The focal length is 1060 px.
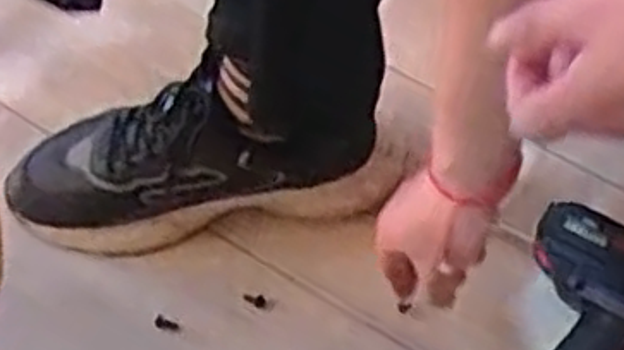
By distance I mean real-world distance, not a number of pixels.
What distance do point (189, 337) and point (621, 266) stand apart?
1.015 ft

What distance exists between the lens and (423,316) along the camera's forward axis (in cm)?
75.1

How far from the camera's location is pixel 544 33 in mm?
372

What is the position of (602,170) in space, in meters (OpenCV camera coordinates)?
(0.218, -0.003, 0.782)

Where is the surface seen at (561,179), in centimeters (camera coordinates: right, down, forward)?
(18.6, 0.3, 77.9)

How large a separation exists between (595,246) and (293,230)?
22.7cm

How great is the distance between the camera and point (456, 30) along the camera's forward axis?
0.50 metres

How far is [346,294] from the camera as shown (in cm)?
76.0

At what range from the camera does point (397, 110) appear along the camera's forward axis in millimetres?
744

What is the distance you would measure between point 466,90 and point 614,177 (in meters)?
0.30

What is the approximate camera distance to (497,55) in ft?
1.70

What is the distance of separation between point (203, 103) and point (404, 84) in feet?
0.44

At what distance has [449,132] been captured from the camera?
1.762 ft

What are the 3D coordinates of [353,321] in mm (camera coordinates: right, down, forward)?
(29, 104, 749)

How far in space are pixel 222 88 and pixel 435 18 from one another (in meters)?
0.15

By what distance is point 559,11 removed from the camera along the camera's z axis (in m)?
0.36

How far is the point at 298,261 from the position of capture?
77.3cm
